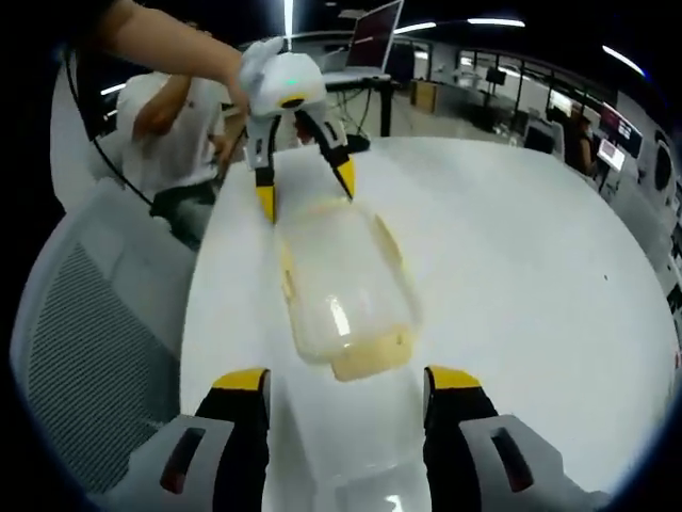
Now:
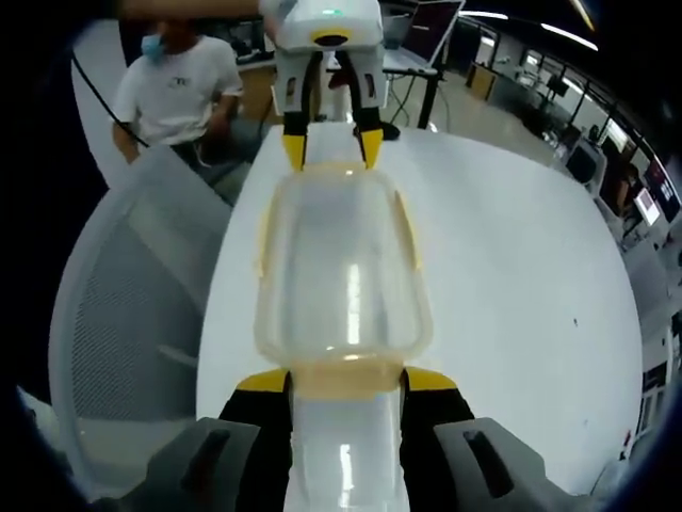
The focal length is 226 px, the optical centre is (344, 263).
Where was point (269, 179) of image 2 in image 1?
[234, 213]
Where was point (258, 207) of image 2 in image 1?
[226, 245]
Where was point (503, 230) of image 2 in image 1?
[508, 211]
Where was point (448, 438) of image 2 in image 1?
on the gripper
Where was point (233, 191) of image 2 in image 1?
hidden
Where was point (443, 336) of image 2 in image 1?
[501, 342]
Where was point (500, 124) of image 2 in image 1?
[452, 131]
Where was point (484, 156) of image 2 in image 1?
[458, 149]
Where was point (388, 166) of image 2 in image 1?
[368, 175]
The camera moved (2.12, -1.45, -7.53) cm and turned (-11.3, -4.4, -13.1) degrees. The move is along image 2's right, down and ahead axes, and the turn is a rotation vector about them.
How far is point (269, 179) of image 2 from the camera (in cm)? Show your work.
Match in image 1: (234, 213)
Lens distortion: too large to triangulate
Depth ~ 35.4 cm
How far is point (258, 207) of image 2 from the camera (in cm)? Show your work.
Match in image 1: (226, 245)
Lens distortion: too large to triangulate
Depth ~ 32.2 cm
